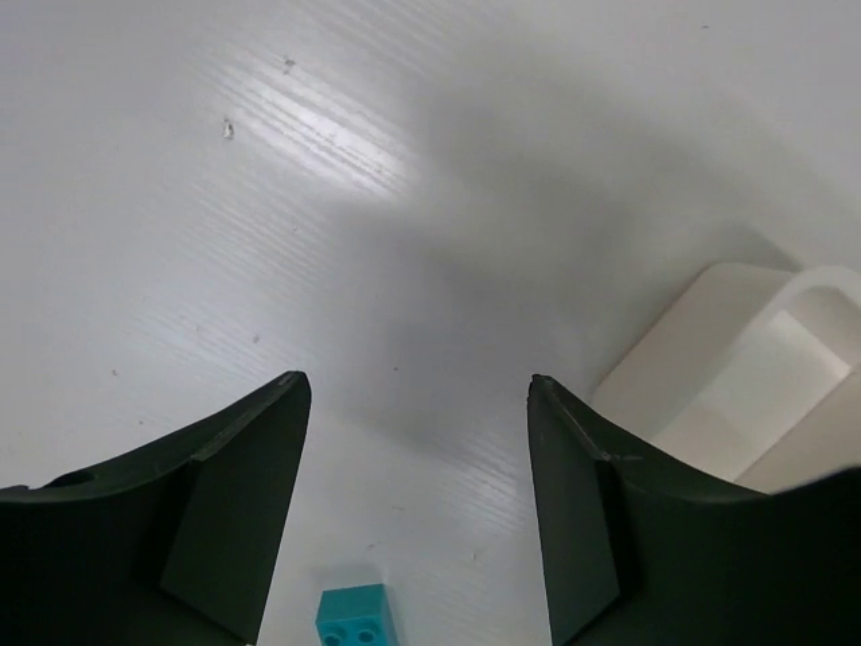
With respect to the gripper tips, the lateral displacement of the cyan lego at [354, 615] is 2.9 centimeters left.
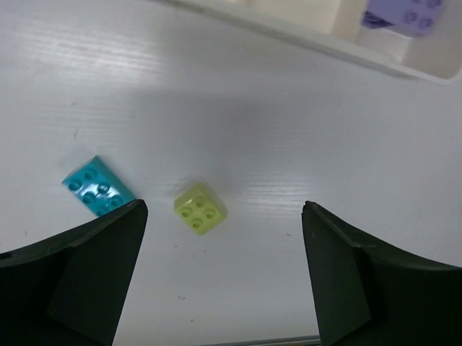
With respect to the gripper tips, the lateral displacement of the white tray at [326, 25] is 8.7 centimeters right.
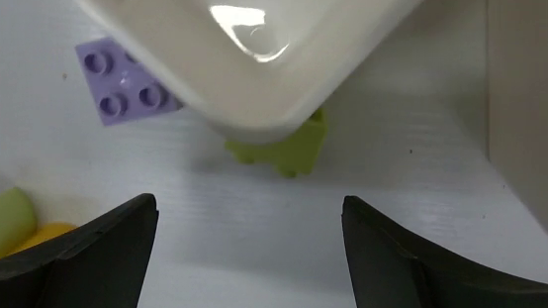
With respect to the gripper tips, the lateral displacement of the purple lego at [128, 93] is 4.4 centimeters left.
